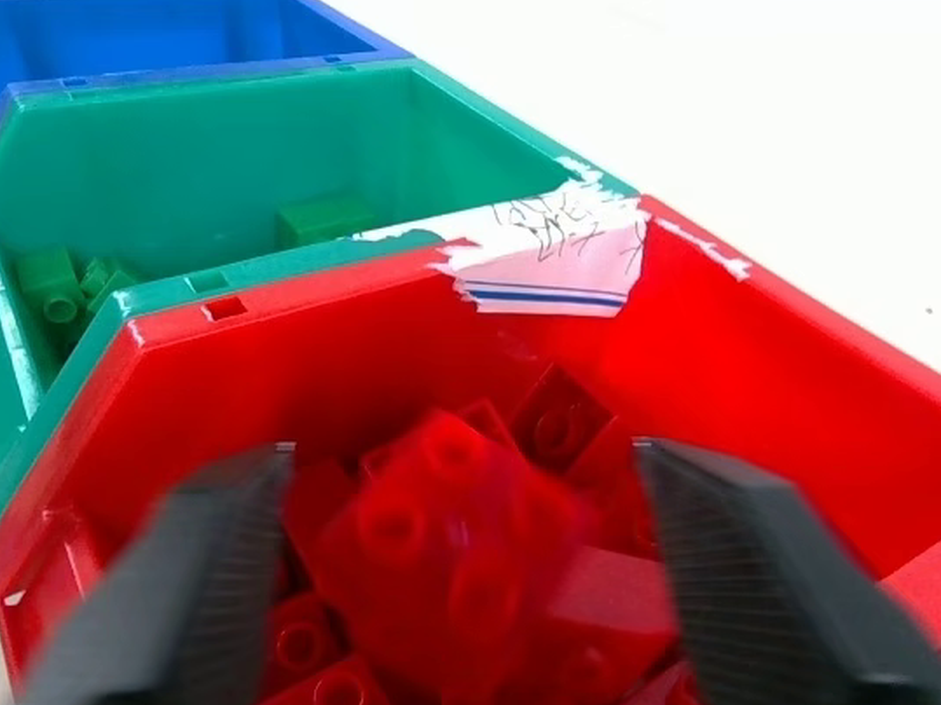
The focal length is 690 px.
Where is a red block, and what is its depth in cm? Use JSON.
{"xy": [460, 550], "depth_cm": 11.5}
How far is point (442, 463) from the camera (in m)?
0.12
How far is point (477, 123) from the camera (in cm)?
22.6
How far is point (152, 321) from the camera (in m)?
0.12
